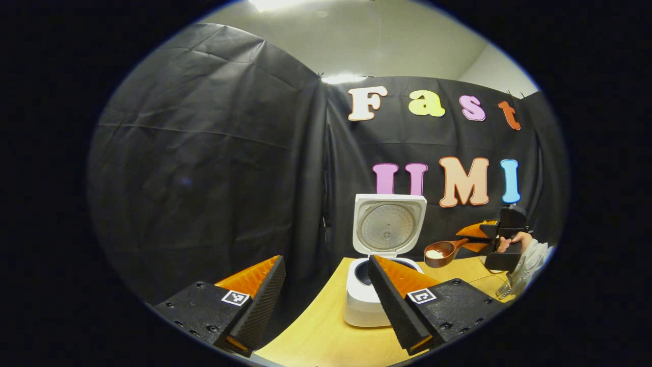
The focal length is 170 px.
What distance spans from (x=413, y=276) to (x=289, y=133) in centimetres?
70.7

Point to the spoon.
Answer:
(440, 253)

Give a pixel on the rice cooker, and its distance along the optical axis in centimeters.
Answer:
(364, 300), 26.1 centimeters

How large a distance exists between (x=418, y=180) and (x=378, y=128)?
409 mm

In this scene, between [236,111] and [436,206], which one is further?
[436,206]

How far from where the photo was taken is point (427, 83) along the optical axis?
677 millimetres

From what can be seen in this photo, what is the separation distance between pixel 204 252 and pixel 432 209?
3.187 ft

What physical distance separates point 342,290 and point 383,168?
0.716 meters

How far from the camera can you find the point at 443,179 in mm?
670

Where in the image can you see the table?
(316, 337)

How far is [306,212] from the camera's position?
0.793m

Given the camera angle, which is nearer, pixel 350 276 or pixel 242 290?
pixel 242 290

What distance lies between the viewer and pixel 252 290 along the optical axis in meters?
0.077

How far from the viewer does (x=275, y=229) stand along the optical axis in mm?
602

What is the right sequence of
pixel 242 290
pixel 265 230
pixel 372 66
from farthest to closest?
pixel 372 66
pixel 265 230
pixel 242 290

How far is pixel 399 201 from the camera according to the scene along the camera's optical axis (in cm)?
43.7

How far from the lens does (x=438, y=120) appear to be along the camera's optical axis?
0.674m

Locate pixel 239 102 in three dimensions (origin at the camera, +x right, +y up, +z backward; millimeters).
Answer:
(-276, 305, -411)

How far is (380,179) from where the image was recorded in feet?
2.882

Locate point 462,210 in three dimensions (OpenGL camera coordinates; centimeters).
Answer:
(72.5, -14.7, -62.1)
